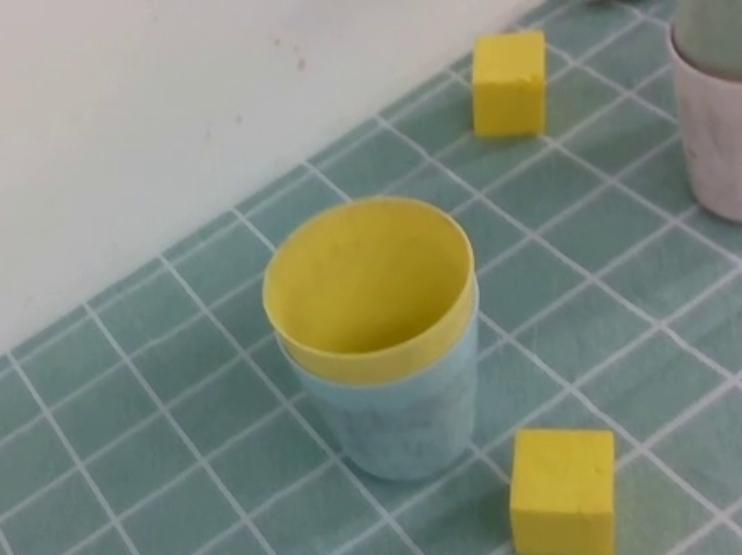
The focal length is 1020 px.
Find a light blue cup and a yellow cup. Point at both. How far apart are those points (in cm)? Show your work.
Light blue cup: at (404, 429), depth ~ 38.9 cm
Yellow cup: at (371, 286), depth ~ 40.9 cm
Offset in the image plane ~ 5.8 cm
Depth offset = 40.9 - 38.9 = 2.0 cm
Straight-line distance = sqrt(offset in the image plane**2 + depth offset**2) = sqrt(5.8**2 + 2.0**2) = 6.1 cm
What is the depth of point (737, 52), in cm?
40.9
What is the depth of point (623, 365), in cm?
43.8
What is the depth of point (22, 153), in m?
0.483
